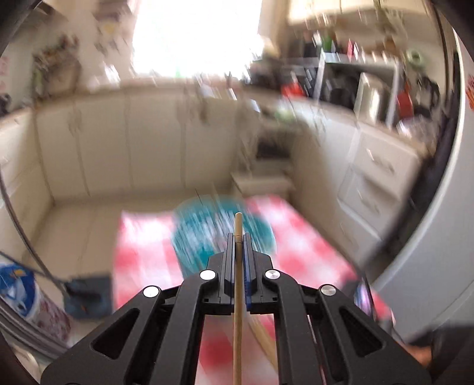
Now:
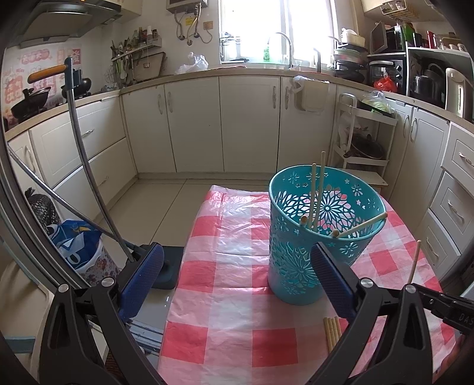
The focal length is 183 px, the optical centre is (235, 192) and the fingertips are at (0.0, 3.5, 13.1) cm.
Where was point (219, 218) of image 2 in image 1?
[134, 246]
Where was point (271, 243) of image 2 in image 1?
[181, 266]
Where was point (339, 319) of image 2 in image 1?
[262, 321]
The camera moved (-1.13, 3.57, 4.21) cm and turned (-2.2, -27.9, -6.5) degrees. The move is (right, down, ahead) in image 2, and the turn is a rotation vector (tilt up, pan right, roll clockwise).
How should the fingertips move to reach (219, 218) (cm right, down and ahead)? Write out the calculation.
Same point in image 1: (134, 246)
Lens distortion: too large to triangulate
Depth by eye: about 36.9 cm
Right of the camera: about -3.4 cm
Down from the camera: about 5.2 cm
From the fingertips = (right, down, depth) - fingertips = (-3.4, 5.2, 36.9) - (0.0, 3.5, 13.1) = (-3.4, 1.7, 23.8) cm
Between the fingers? no
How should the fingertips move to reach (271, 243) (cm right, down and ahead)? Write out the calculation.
Same point in image 1: (181, 266)
Lens distortion: too large to triangulate
Depth by eye: about 19.5 cm
Right of the camera: about 3.9 cm
Down from the camera: about 5.7 cm
From the fingertips = (right, down, depth) - fingertips = (3.9, 5.7, 19.5) - (0.0, 3.5, 13.1) = (3.9, 2.2, 6.4) cm
Between the fingers? no
